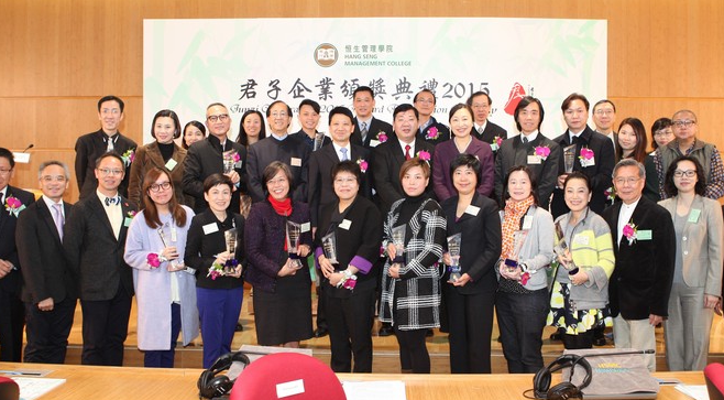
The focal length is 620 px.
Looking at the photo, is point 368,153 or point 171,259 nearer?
point 171,259

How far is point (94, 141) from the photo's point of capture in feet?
16.3

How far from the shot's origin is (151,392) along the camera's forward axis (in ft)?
7.24

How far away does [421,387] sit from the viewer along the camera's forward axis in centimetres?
227

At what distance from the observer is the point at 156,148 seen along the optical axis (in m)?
4.67

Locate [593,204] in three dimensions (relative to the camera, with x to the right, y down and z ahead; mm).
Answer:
(1643, 31, 4349)

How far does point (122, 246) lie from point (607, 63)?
17.4 feet

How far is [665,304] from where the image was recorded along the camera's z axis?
343 cm

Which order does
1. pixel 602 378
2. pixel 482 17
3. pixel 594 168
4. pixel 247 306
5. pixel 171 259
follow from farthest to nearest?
pixel 482 17
pixel 247 306
pixel 594 168
pixel 171 259
pixel 602 378

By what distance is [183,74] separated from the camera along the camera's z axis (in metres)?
6.66

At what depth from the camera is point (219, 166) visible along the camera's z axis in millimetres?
4609

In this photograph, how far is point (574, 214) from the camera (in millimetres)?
3510

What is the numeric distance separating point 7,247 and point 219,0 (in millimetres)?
3797

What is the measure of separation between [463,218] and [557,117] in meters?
3.36

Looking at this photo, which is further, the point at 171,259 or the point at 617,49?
the point at 617,49

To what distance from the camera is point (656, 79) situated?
21.7 feet

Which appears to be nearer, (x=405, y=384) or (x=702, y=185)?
(x=405, y=384)

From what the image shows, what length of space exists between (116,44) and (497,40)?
415cm

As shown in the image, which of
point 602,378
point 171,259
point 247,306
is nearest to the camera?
point 602,378

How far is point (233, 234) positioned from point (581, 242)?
1.97m

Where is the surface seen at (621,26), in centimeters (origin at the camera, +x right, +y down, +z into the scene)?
(278, -186, 657)

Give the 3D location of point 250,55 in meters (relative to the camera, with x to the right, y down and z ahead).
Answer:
(-1.19, -1.54, 6.61)

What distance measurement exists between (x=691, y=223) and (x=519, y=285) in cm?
110
